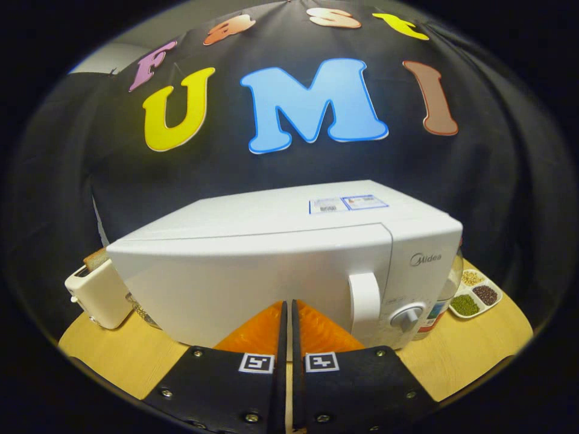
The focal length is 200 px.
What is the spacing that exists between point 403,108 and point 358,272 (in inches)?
19.70

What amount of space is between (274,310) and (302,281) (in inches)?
1.26

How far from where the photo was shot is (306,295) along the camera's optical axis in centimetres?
13.9

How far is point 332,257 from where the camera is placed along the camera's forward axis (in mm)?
124

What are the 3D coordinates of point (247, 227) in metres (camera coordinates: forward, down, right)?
(0.165, 0.010, -0.036)

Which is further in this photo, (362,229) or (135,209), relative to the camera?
(135,209)

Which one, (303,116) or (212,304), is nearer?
(212,304)

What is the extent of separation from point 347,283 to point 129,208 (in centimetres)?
78.5

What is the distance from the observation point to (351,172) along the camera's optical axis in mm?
447

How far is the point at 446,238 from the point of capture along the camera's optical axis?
0.373 ft

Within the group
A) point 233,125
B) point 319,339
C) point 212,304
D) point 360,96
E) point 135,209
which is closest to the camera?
point 319,339

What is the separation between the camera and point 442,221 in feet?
0.394

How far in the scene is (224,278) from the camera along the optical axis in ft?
0.461

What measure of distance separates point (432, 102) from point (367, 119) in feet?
0.749

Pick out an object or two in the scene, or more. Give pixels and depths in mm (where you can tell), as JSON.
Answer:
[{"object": "cream toaster", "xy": [98, 293]}, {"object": "white divided dish", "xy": [477, 295]}, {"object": "round knob", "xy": [406, 316], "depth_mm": 140}, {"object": "wooden table", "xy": [474, 349]}, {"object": "white microwave", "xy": [275, 264], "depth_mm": 130}, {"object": "jar", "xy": [440, 301], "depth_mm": 164}]

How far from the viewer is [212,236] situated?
151 mm

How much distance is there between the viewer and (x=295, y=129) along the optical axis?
435 millimetres

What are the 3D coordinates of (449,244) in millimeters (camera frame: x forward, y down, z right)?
(115, 23, 124)
